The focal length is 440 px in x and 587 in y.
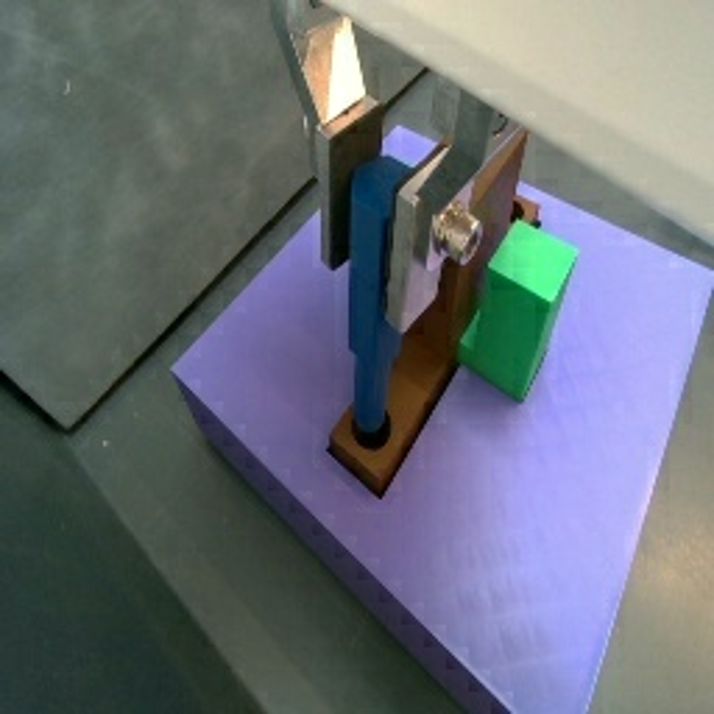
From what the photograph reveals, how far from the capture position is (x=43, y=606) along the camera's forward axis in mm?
155

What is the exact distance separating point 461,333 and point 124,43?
0.976ft

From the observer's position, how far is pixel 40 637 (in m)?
0.142

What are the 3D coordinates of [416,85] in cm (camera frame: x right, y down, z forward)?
(7.8, -23.6, 49.6)

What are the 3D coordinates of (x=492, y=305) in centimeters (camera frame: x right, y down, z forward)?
(6.7, -1.9, 20.3)

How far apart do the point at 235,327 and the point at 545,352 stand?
0.573 ft

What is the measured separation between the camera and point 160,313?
330mm

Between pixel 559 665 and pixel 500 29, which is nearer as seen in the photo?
pixel 500 29

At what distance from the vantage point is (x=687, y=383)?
0.933 feet

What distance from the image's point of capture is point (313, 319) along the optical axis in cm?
26.1

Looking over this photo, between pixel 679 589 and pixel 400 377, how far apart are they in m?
0.168

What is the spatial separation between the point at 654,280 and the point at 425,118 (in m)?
0.275

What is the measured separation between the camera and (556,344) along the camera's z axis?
24.0 cm

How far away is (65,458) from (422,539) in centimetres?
23.0

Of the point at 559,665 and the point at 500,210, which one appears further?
the point at 500,210

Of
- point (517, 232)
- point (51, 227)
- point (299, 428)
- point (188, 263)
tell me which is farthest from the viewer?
point (188, 263)

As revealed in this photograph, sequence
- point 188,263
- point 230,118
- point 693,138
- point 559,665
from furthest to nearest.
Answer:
point 230,118, point 188,263, point 559,665, point 693,138

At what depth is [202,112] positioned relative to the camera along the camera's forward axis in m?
0.353

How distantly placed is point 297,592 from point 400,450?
0.285 feet

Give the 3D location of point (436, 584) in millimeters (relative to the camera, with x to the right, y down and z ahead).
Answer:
(37, 71, 185)

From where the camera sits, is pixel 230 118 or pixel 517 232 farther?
pixel 230 118

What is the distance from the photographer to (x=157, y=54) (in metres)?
0.337

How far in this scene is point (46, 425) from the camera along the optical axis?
0.293m
